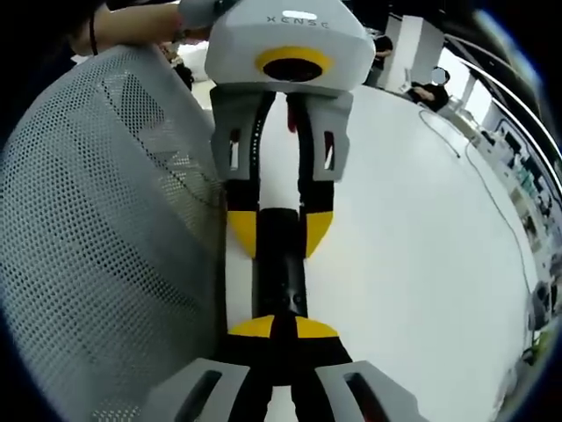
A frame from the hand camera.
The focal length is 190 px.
Say the depth of the spot at (312, 243).
~0.143 m
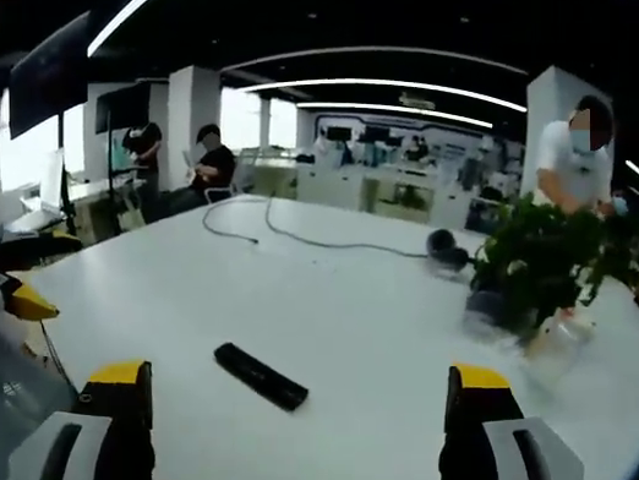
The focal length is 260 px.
Say the depth of the spot at (244, 76).
~4.145 m
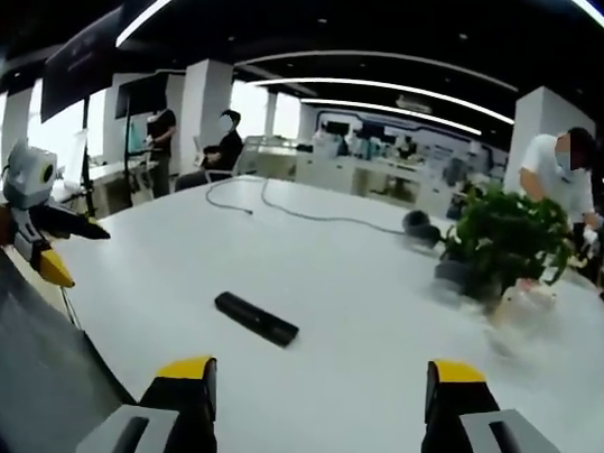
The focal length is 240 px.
Say the depth of the spot at (146, 385).
~0.201 m
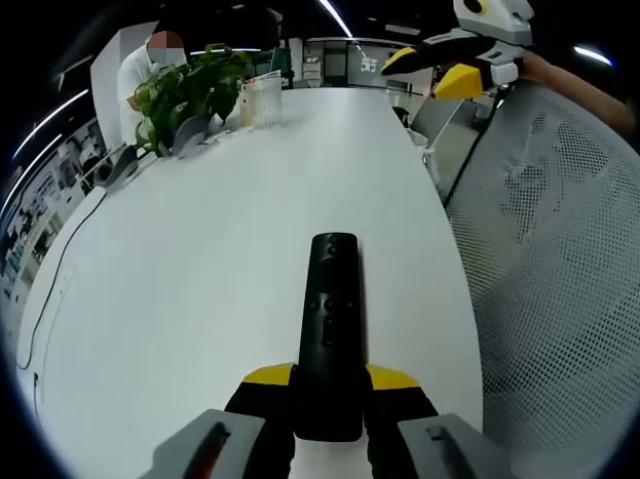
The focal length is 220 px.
Say the depth of the spot at (223, 330).
~0.138 m
